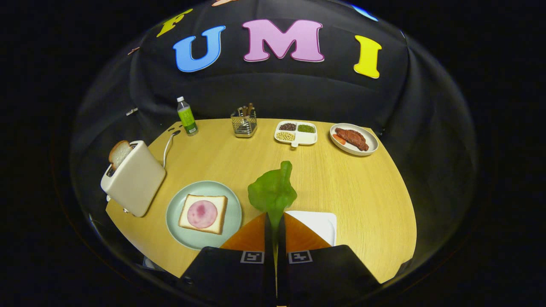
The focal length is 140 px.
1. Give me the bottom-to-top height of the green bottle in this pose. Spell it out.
nineteen centimetres
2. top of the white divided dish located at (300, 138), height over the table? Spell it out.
two centimetres
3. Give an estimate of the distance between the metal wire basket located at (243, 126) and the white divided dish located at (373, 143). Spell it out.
fifty-two centimetres
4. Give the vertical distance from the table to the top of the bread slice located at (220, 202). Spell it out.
two centimetres
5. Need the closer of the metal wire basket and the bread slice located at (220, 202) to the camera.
the bread slice
